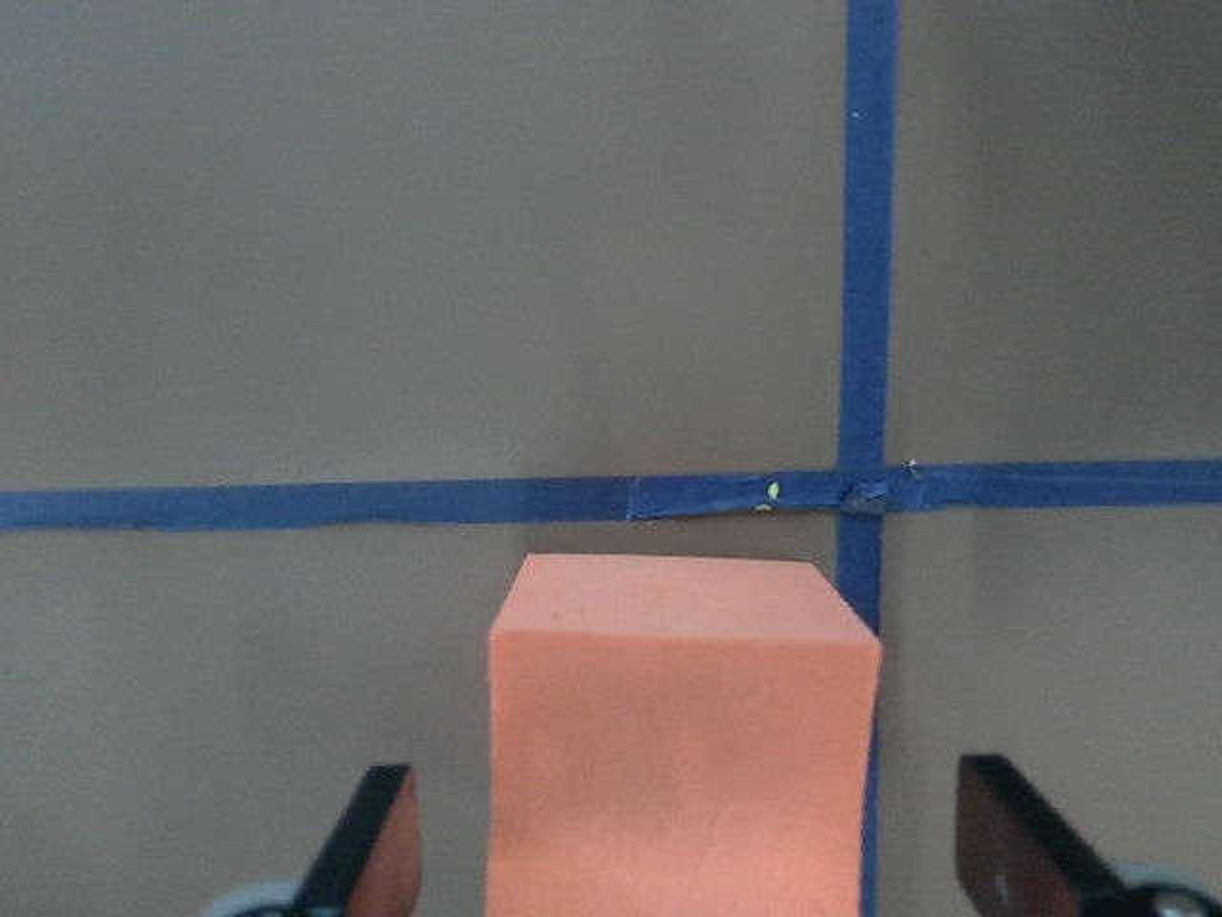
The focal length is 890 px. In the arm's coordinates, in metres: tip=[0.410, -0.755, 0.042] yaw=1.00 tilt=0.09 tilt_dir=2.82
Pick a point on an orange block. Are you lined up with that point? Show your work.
Orange block: pixel (684, 698)
Where the gripper would land: (681, 781)
Offset right in the picture ≈ 0.000 m
Offset up in the picture ≈ 0.022 m
Picture right, in the arm's axes = (cos(yaw), sin(yaw)) = (cos(1.00), sin(1.00)) = (0.540, 0.841)
Picture up, in the arm's axes = (-sin(yaw), cos(yaw)) = (-0.841, 0.540)
Move = offset right × picture right + offset up × picture up = 0.000 × (0.540, 0.841) + 0.022 × (-0.841, 0.540) = (-0.019, 0.012) m
Goal = tip + move = (0.410, -0.755) + (-0.019, 0.012) = (0.391, -0.743) m
Length of the move = √((-0.019)² + 0.012²) = 0.022 m
Lined up (within 0.02 m)? 0.022 ≥ 0.02, so no
